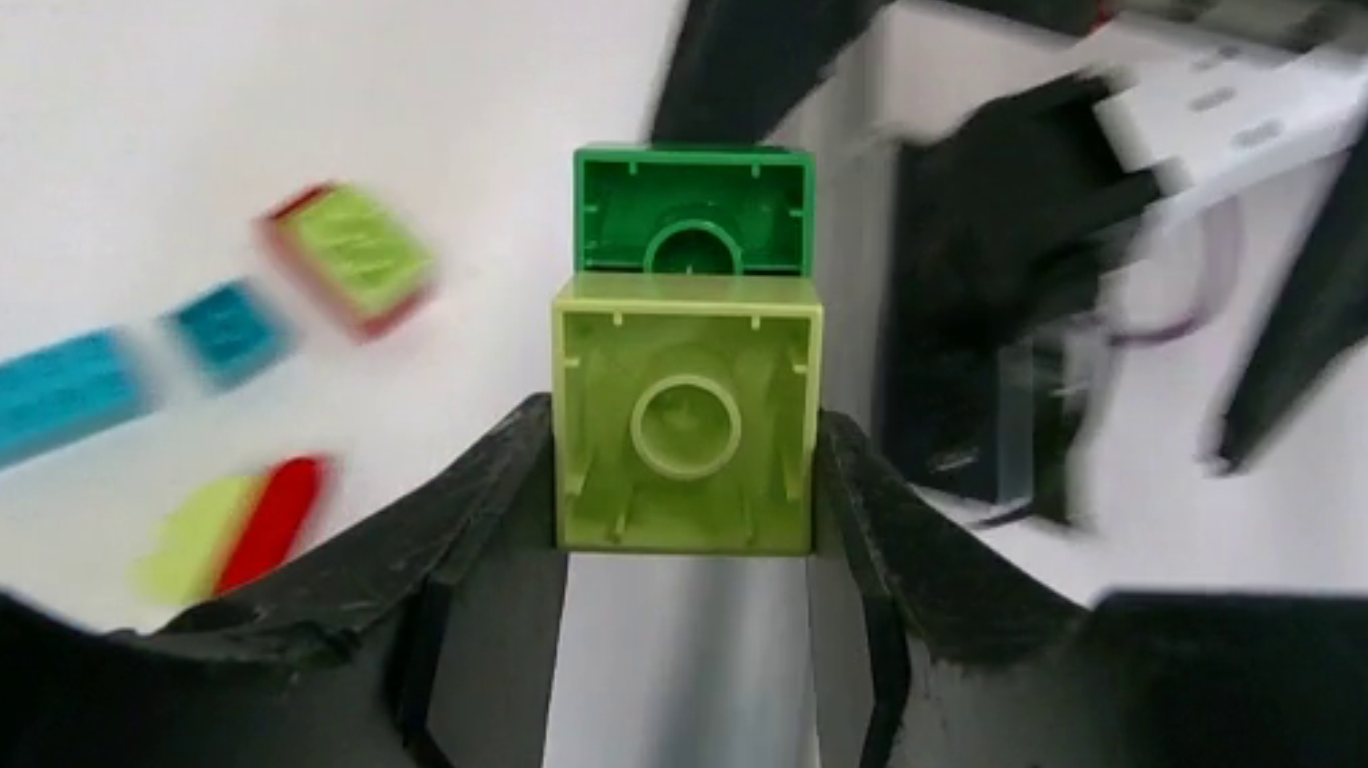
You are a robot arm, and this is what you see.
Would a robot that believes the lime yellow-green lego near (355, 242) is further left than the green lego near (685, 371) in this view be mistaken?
no

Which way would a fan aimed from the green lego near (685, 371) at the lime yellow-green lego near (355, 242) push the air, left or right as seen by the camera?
left

